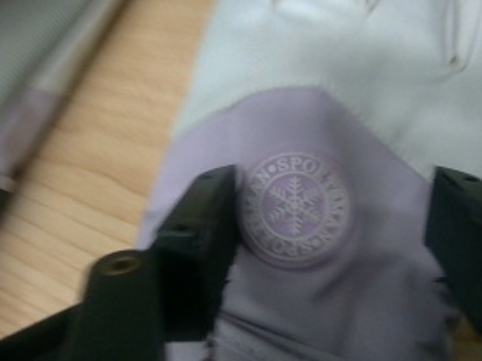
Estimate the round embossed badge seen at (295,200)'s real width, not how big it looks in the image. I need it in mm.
27 mm
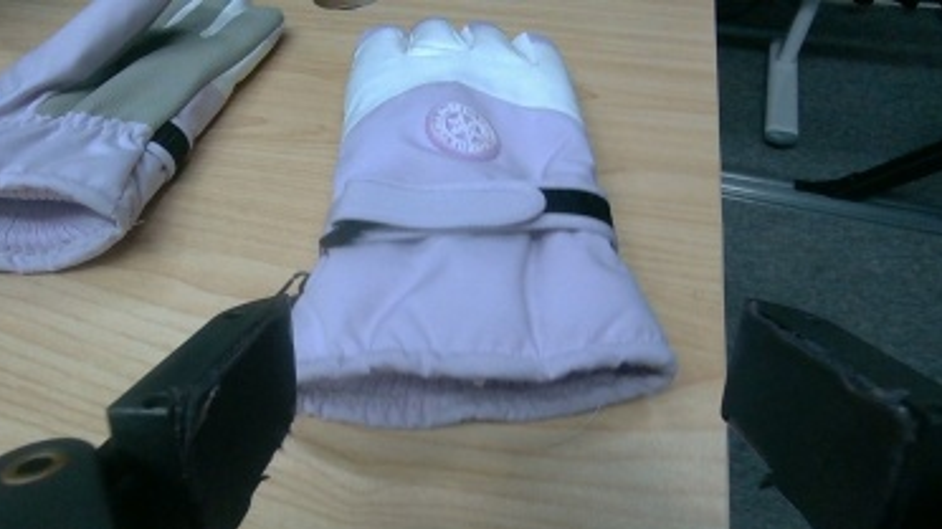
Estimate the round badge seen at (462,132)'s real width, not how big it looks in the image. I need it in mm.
28 mm
